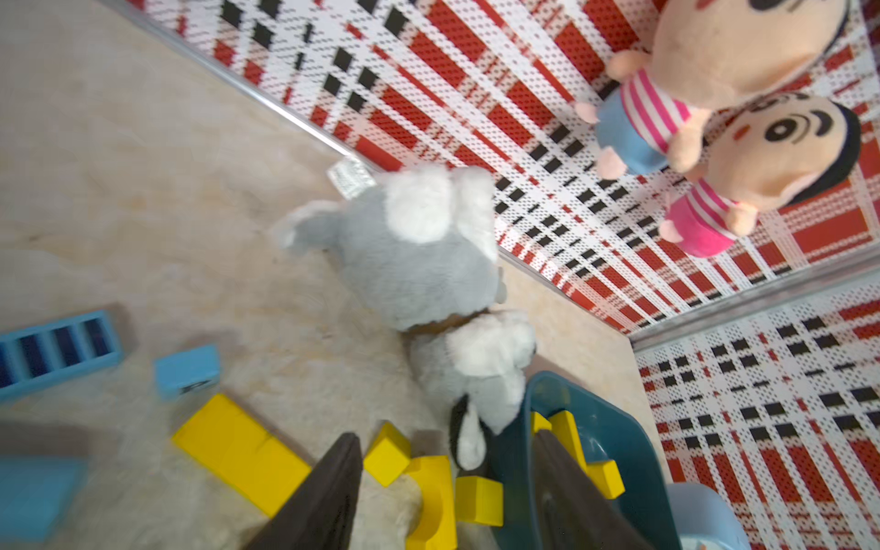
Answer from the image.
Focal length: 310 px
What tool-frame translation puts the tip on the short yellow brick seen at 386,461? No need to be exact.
left: 5 centimeters, down: 14 centimeters, forward: 9 centimeters
